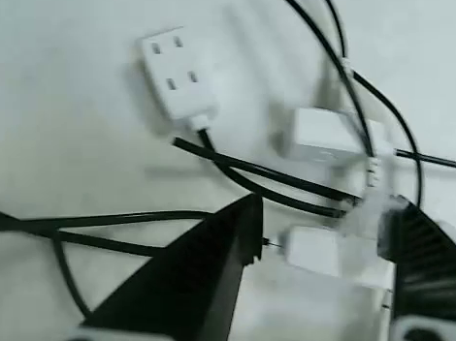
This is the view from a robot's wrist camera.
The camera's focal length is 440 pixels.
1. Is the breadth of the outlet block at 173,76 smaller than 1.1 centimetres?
no
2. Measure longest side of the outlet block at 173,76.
My estimate is 5.2 centimetres.
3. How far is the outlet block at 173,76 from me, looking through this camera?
I'd say 22.1 centimetres.
